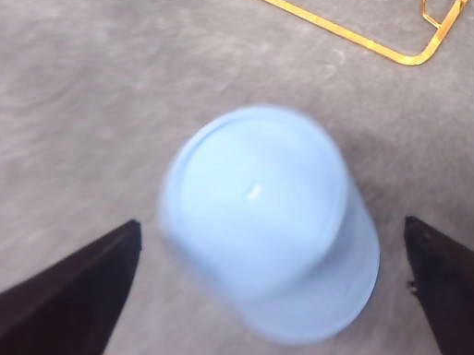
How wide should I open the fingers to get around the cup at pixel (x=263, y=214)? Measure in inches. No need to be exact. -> 2
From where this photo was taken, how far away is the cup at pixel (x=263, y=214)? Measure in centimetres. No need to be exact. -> 12
